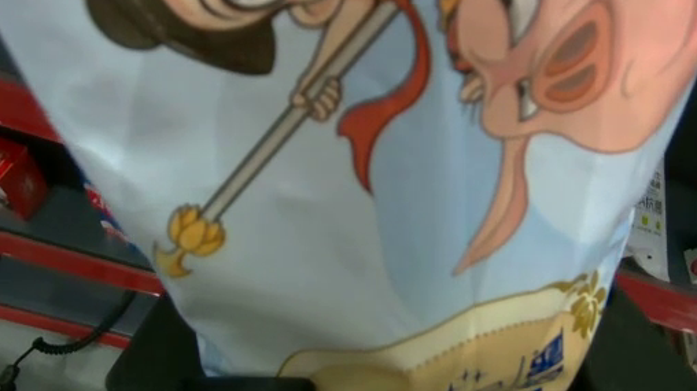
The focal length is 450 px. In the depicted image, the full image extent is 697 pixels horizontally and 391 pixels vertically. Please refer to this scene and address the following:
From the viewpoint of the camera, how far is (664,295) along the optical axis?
1.271ft

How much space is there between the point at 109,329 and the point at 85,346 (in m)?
0.08

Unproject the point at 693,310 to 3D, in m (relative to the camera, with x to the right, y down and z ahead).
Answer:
(0.298, 0.100, 0.392)

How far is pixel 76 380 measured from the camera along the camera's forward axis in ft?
3.29

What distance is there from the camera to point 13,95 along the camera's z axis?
339 millimetres

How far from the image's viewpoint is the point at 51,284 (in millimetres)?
967

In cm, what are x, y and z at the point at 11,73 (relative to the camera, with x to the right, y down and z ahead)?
(-26.3, -9.5, 33.9)

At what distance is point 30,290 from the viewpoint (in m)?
0.95

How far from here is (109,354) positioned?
1040 mm

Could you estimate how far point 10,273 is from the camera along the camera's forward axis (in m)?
0.95

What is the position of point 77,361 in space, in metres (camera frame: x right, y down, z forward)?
(-0.620, 0.379, 1.015)

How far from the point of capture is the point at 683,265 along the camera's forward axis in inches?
15.51

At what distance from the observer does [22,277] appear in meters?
0.96
